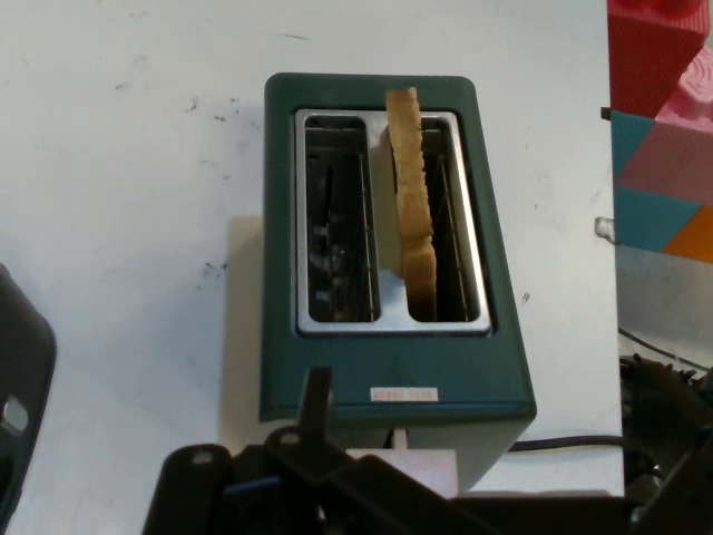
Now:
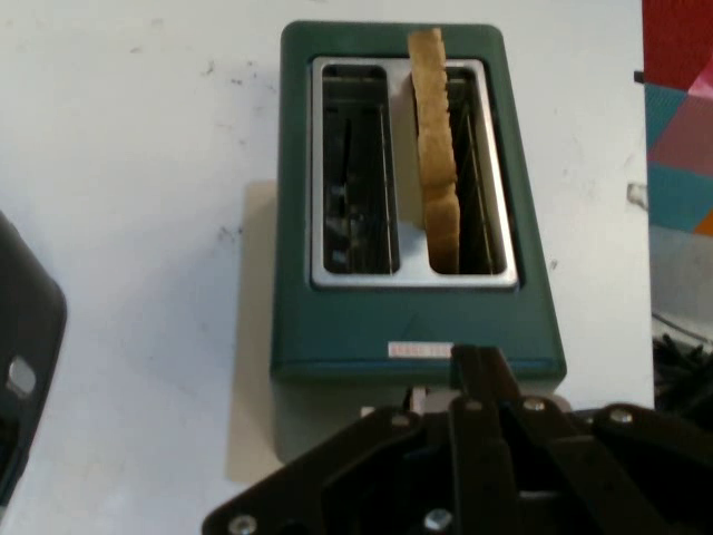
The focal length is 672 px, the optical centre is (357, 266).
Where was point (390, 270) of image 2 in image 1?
[371, 316]
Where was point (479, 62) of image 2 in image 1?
[453, 115]
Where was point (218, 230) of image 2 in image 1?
[203, 265]
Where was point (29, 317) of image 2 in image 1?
[20, 357]
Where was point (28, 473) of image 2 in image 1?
[21, 508]
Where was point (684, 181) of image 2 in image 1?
[652, 203]
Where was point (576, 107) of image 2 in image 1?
[546, 143]
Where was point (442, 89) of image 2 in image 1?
[418, 149]
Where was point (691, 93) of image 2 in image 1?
[657, 120]
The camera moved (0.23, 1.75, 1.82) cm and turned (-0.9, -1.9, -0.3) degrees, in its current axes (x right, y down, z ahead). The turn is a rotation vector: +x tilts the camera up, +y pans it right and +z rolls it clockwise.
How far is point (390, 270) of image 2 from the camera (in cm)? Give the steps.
In image 1: (371, 316)
Lens distortion: small
Corrected for the turn = (371, 316) rotated by (0.9, 1.9, 0.3) degrees = (393, 306)
Parallax in y = 306 - 270 = 36 px
Pixels from centre = 306 - 266 = 40 px
Depth = (focal length × move down - pixels from centre × move ahead) / parallax = (672 × 1.75 - 40 × 1.82) / 36 = (1176 - 72.8) / 36 = 1103.2 / 36 = 30.6 cm
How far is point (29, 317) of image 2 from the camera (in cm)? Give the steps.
In image 1: (20, 357)
Lens distortion: small
Corrected for the turn = (20, 357) rotated by (0.9, 1.9, 0.3) degrees = (48, 343)
Parallax in y = 343 - 317 = 26 px
Pixels from centre = 343 - 266 = 77 px
Depth = (focal length × move down - pixels from centre × move ahead) / parallax = (672 × 1.75 - 77 × 1.82) / 26 = (1176 - 140.14) / 26 = 1035.86 / 26 = 39.8 cm
